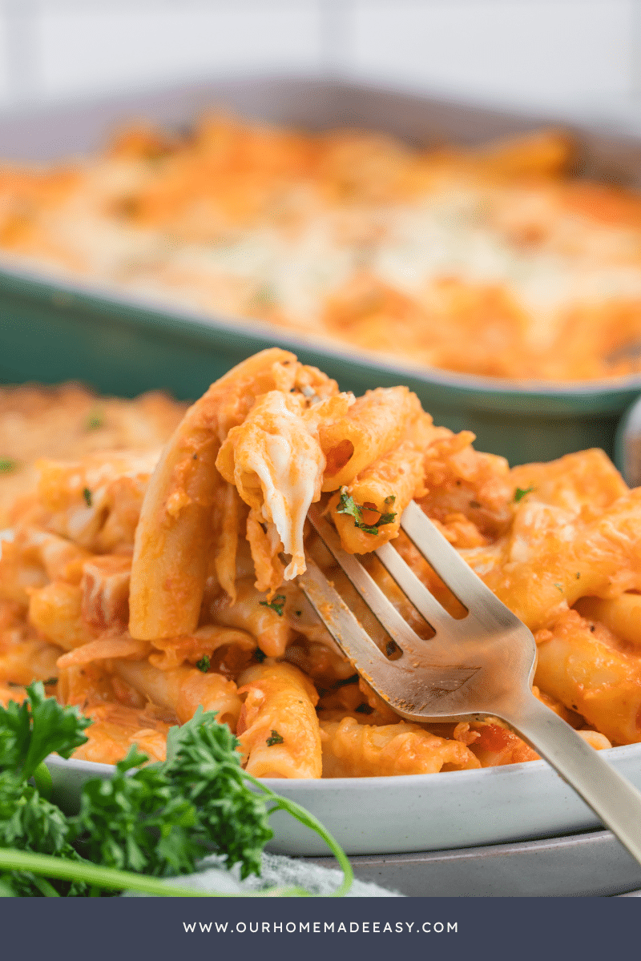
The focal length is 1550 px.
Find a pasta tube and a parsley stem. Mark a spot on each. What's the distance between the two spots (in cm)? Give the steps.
Pasta tube: at (189, 504), depth ≈ 25.2 cm
Parsley stem: at (314, 827), depth ≈ 22.3 cm
Offset across the image ≈ 5.0 cm
Depth offset = 25.2 − 22.3 = 2.9 cm
Total distance = √(offset across the image² + depth offset²) = √(5.0² + 2.9²) = 5.8 cm
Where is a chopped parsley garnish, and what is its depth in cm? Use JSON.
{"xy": [358, 515], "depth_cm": 24.5}
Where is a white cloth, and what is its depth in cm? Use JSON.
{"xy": [273, 878], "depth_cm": 22.5}
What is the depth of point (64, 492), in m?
0.280
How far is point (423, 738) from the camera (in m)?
0.239
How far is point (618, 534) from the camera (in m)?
0.257
